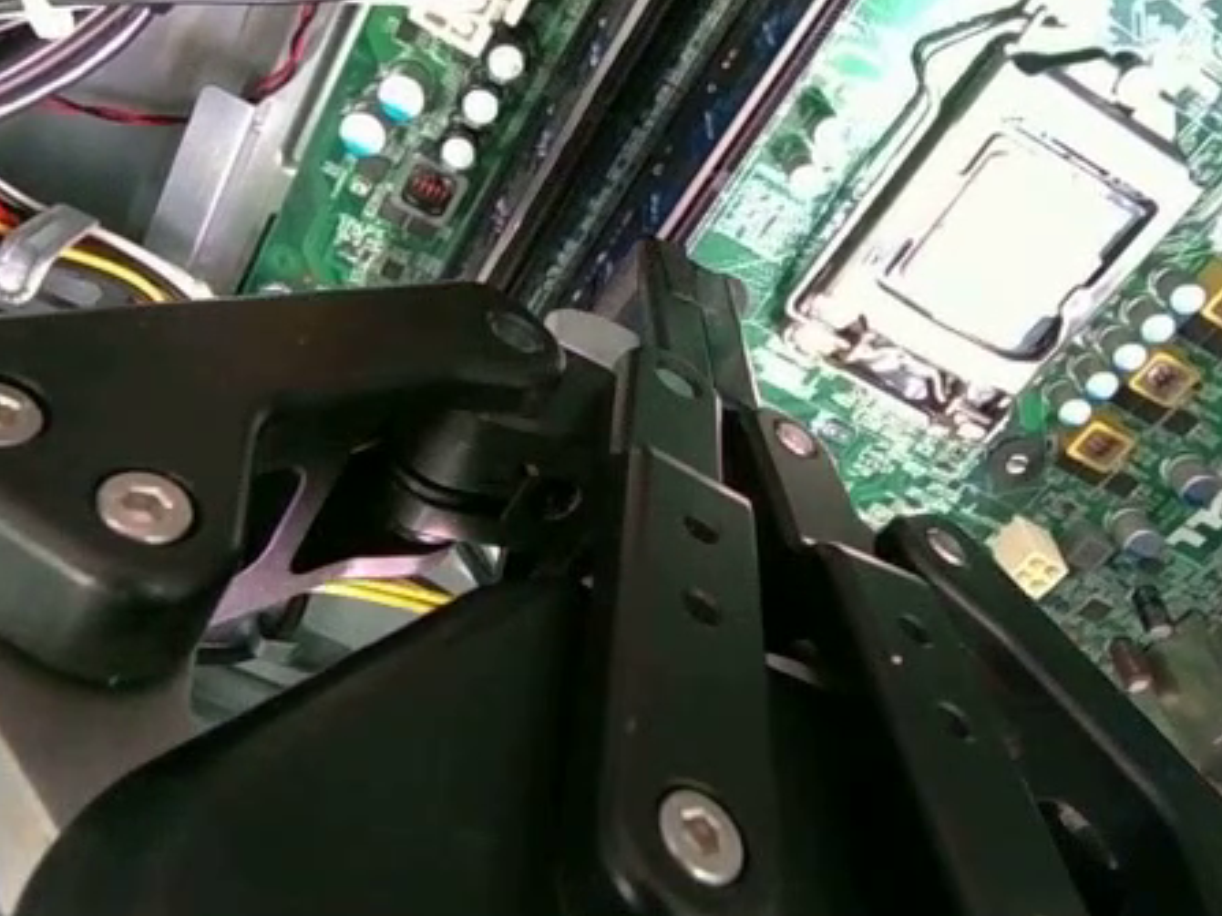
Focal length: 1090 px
1. What's the biggest dimension of the processor socket @ <1029, 195>?
0.071 m
2. In this picture, how far from the camera is the processor socket @ <1029, 195>?
0.190 m
